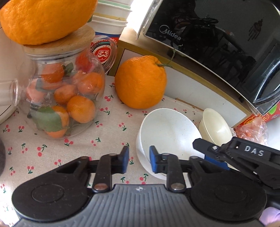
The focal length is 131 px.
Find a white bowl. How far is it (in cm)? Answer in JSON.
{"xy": [168, 132], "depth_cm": 20.7}
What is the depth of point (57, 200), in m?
0.042
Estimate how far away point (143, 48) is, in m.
0.245
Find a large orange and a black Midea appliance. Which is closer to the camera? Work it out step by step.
Large orange: at (141, 82), depth ≈ 19.2 cm
Black Midea appliance: at (218, 42), depth ≈ 16.8 cm
Depths: 16.8 < 19.2
Closer to the camera: black Midea appliance
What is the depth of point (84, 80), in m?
0.142
